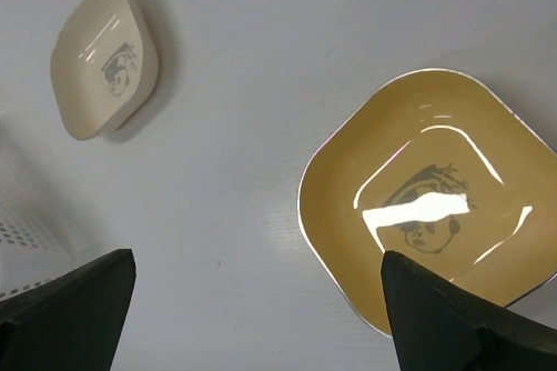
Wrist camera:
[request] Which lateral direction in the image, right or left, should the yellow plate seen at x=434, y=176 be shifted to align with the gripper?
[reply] left
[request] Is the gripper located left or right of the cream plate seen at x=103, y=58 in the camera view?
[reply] right
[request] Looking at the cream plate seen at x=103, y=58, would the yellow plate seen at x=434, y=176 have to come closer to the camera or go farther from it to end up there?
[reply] farther
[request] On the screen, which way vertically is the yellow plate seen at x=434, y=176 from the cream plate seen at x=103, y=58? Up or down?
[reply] down
